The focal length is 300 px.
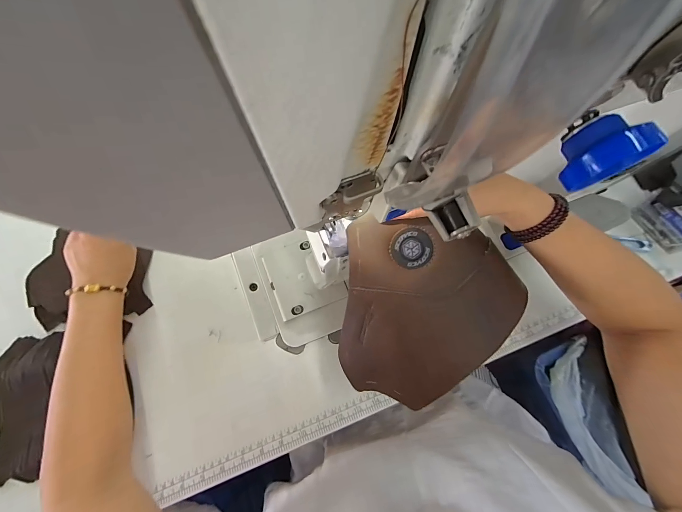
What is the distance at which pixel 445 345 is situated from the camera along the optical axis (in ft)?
0.835

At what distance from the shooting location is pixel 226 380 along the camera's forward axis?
1.336 ft

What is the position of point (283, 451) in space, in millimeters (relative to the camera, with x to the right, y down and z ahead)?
(-73, 245, 374)

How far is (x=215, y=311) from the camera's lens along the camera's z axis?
0.437m

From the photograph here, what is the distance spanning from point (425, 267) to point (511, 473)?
0.187 m

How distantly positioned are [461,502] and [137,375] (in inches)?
16.38

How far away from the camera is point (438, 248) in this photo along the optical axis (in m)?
0.271

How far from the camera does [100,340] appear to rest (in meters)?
0.307

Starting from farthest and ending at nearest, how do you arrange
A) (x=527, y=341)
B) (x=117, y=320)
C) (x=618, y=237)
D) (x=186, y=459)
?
(x=618, y=237), (x=527, y=341), (x=186, y=459), (x=117, y=320)

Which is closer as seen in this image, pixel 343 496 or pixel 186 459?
pixel 343 496

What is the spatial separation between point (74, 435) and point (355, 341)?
266mm

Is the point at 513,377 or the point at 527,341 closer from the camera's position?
the point at 527,341

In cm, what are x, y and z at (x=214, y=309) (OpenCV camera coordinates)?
(-18.7, 7.9, 43.7)

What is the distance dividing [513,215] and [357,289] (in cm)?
15.1

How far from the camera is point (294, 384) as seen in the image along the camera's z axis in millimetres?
401

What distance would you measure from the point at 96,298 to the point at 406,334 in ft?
1.071

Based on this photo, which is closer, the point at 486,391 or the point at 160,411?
the point at 160,411

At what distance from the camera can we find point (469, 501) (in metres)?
0.240

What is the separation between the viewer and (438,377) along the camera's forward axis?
25.4cm

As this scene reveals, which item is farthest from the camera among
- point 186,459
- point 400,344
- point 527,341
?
point 527,341

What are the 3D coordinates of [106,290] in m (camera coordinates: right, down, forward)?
(-0.258, 0.039, 0.327)

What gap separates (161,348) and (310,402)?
0.224m

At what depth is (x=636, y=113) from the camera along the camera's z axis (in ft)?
0.787
